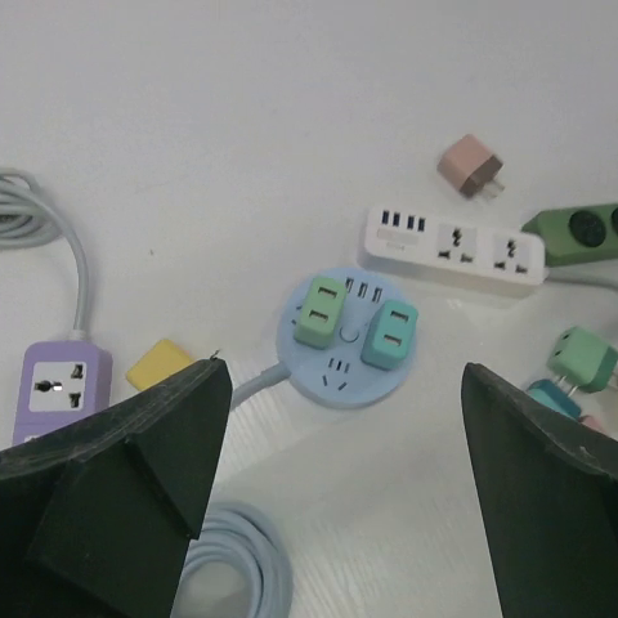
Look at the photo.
**What's the sideways direction that gets the gripper clear of the teal plug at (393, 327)? Return JSON.**
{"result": "left"}

**would the gripper's fingertips end up beyond the teal plug after going 5 cm forward? Return JSON.**
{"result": false}

